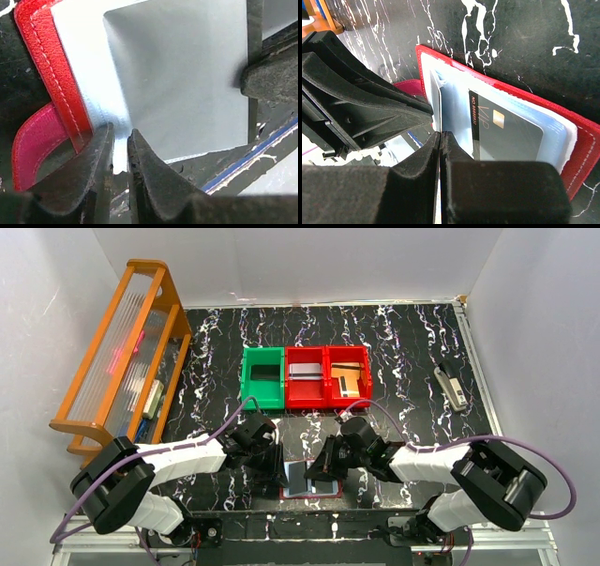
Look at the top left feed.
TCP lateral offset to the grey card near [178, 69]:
right by 2.3cm
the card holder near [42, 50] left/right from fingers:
left by 2.4cm
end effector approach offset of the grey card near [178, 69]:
1.0cm
